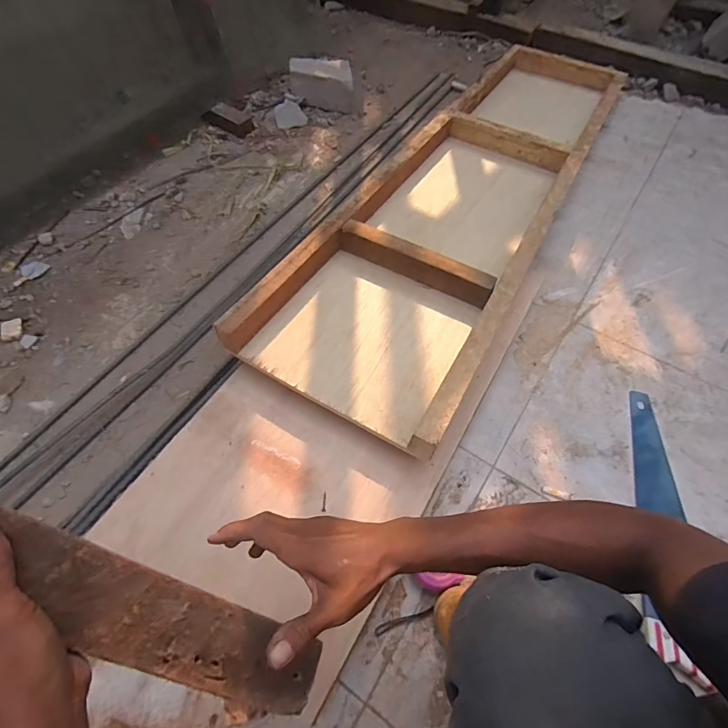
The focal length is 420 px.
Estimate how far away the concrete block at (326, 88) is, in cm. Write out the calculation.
Edge pixels: (289, 85), (353, 85)
Actual span ≈ 21.3 cm
Span in pixels = 353 − 289 = 64 px
Depth = focal length × actual span / span in pixels = 420 × 21.3 / 64 = 139.8 cm
